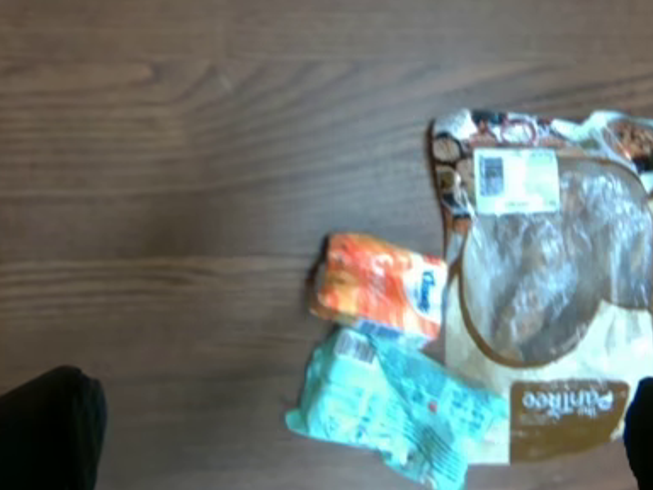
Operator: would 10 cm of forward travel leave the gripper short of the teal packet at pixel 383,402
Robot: Yes
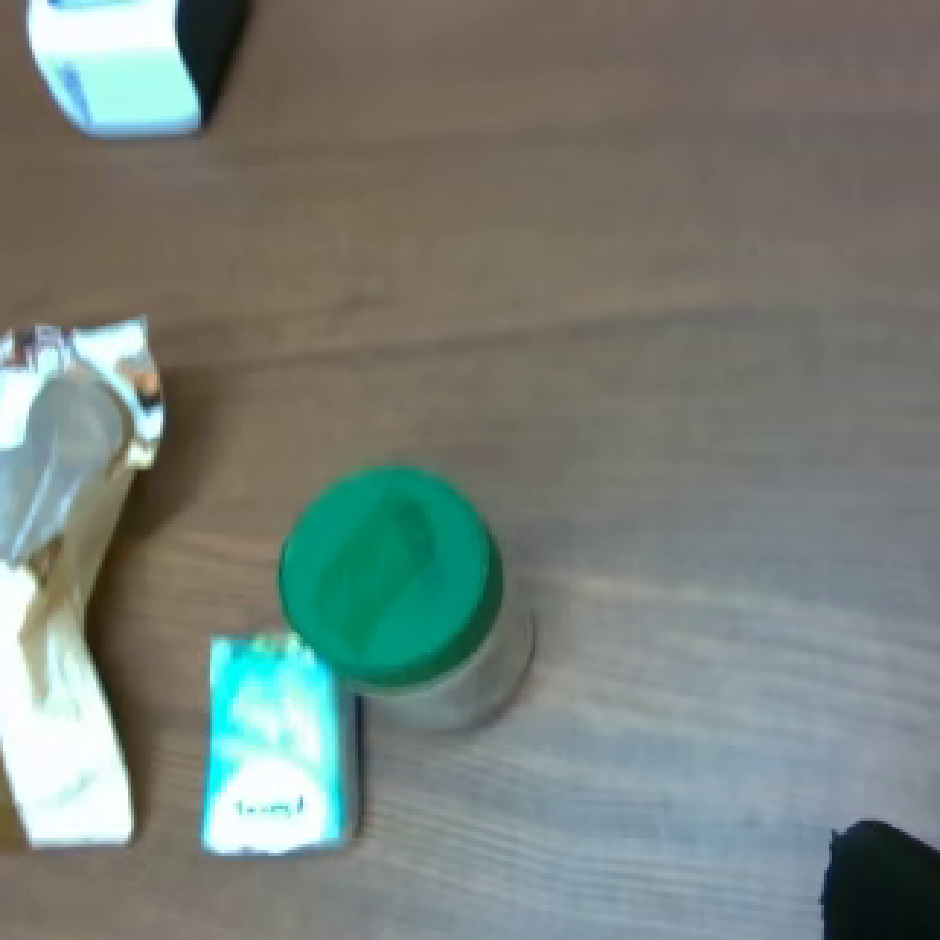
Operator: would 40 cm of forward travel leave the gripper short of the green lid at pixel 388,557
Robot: No
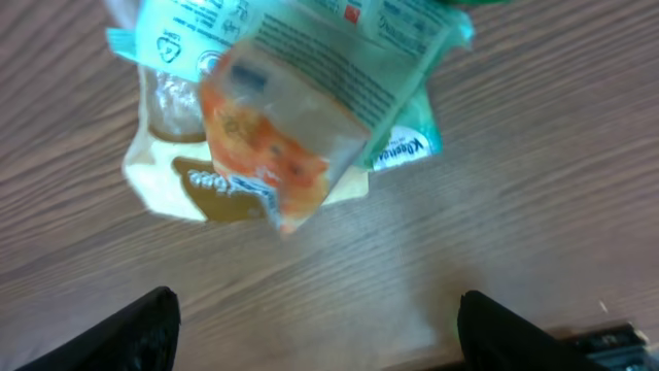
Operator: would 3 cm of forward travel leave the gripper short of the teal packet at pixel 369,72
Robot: Yes
